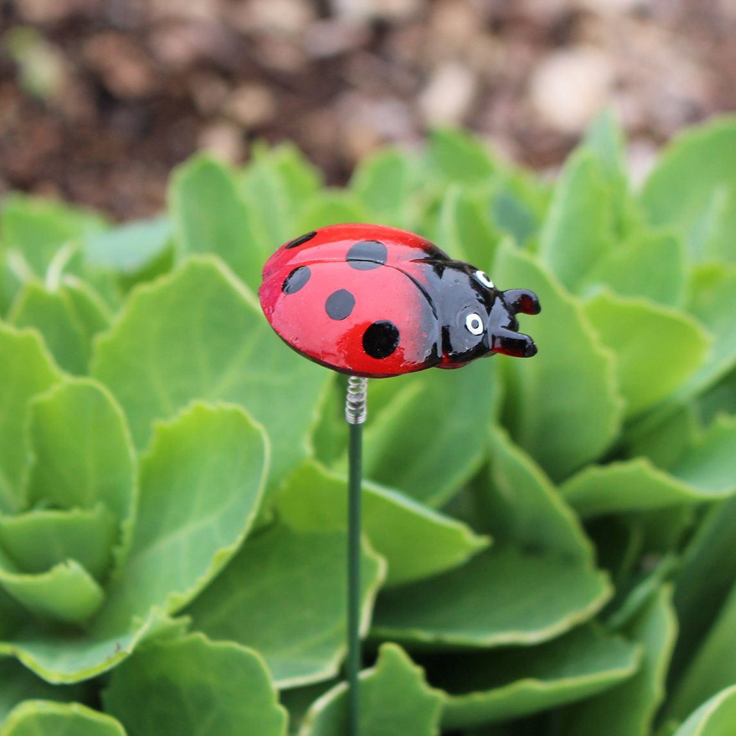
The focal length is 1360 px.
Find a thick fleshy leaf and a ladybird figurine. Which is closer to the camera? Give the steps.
Thick fleshy leaf: pixel (559, 367), depth ≈ 40.3 cm
Ladybird figurine: pixel (388, 304), depth ≈ 28.5 cm
Comparison: 28.5 < 40.3
Answer: ladybird figurine
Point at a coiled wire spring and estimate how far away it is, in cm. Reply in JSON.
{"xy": [356, 399], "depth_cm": 29.1}
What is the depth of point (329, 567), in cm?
37.3
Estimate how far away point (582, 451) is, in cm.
42.3
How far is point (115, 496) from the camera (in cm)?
36.9
